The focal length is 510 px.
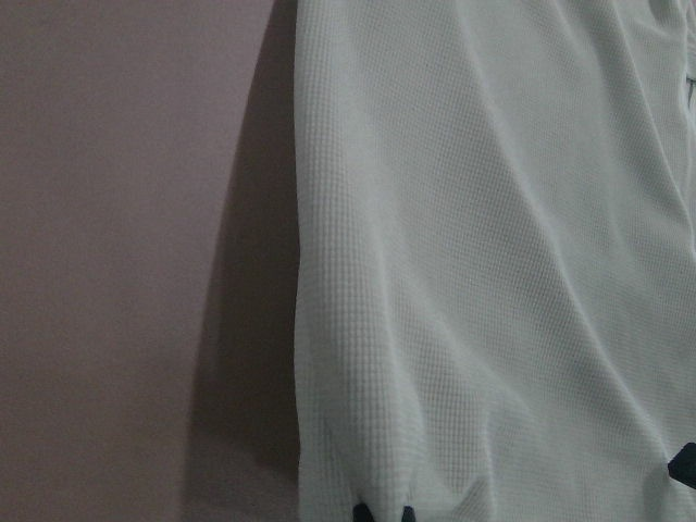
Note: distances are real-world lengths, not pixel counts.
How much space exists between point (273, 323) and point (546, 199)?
0.172 m

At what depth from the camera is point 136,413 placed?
0.527ft

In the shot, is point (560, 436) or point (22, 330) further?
point (560, 436)

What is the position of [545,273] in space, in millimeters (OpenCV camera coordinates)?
(103, 5, 264)

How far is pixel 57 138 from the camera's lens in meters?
0.162

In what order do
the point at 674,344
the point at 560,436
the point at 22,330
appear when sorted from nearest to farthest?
the point at 22,330 → the point at 560,436 → the point at 674,344

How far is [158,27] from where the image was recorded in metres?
0.185

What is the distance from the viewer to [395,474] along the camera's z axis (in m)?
0.140

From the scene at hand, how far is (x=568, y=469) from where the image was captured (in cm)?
24.5

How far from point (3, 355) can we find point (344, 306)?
100mm

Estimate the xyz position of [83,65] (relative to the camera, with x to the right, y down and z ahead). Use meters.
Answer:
(-0.089, -0.067, 0.169)

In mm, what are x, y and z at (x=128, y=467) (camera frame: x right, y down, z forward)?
(-68, 63, 157)

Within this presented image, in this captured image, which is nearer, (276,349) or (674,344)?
(276,349)

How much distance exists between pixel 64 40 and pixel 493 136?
19.1cm

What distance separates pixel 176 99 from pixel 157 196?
38 mm

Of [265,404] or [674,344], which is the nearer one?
[265,404]

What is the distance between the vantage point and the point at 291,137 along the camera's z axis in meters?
0.205

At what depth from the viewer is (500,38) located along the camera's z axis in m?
0.280

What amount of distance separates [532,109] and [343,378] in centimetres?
20.9

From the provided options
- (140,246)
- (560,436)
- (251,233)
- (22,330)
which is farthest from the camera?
(560,436)

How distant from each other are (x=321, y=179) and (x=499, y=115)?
0.459ft

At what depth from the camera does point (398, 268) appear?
0.212 meters

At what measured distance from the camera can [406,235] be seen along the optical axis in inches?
8.77
